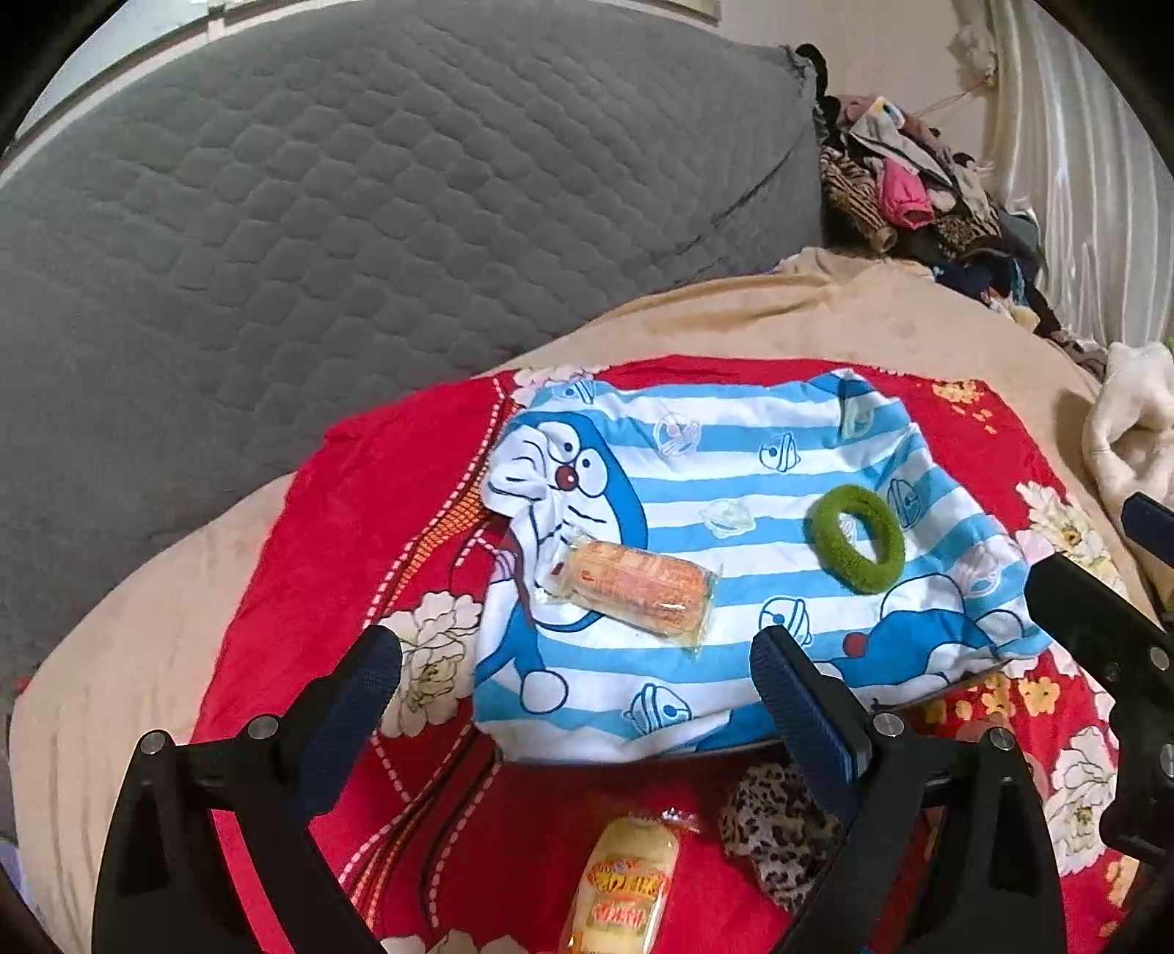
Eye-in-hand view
**Question:** What's the distance from my viewpoint to the red floral sheet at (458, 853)?
Options: 0.316 m | 0.568 m | 0.176 m | 1.022 m
**Answer:** 0.176 m

**Question:** Width across the snack at (662, 594), please.
Options: 0.093 m | 0.203 m | 0.043 m
**Answer:** 0.043 m

**Question:** How far does the blue-striped cartoon cloth at (711, 475) sit from the red floral sheet at (458, 853)?
Options: 0.201 m | 0.464 m | 0.132 m | 0.305 m
**Answer:** 0.305 m

**Question:** I want the one farther from the camera, the snack at (662, 594) or the blue-striped cartoon cloth.
Options: the blue-striped cartoon cloth | the snack
**Answer:** the blue-striped cartoon cloth

**Question:** How long does the snack at (662, 594) measure from end to end?
Options: 0.144 m | 0.088 m | 0.234 m
**Answer:** 0.088 m

